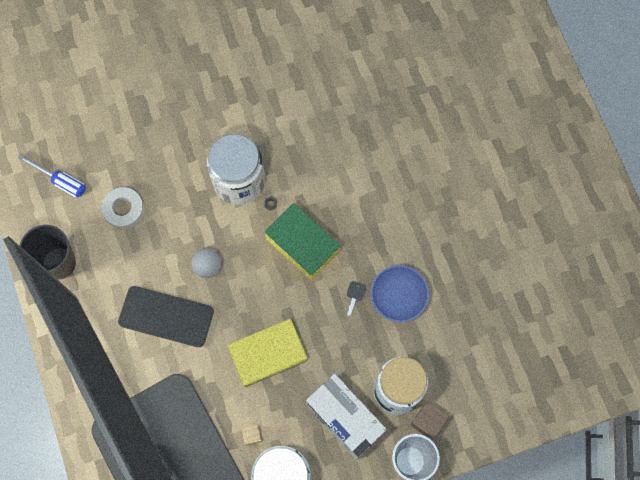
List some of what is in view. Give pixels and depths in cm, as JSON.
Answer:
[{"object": "key", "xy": [355, 293], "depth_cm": 153.2}, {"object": "block", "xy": [429, 421], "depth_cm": 144.1}]

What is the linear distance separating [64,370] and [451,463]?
619 millimetres

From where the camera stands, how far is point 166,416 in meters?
1.472

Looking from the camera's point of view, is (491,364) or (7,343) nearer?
(491,364)

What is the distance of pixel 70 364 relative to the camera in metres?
1.057

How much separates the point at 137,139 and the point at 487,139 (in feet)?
1.931

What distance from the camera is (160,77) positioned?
64.48 inches

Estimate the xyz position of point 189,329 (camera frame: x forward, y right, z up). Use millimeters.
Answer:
(1510, -206, -141)

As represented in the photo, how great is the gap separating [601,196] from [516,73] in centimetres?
25.7

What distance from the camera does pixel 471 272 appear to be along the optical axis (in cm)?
154.5

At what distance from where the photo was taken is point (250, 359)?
1.479m

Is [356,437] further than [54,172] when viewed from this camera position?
No

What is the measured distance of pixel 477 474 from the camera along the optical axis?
6.883 ft

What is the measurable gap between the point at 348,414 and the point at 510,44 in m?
0.706

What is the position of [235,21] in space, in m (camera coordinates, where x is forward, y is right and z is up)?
(1.667, -0.147, 0.381)

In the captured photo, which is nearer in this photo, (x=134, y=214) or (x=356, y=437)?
(x=356, y=437)

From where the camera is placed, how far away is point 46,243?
4.997ft

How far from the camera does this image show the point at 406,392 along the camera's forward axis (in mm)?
1354
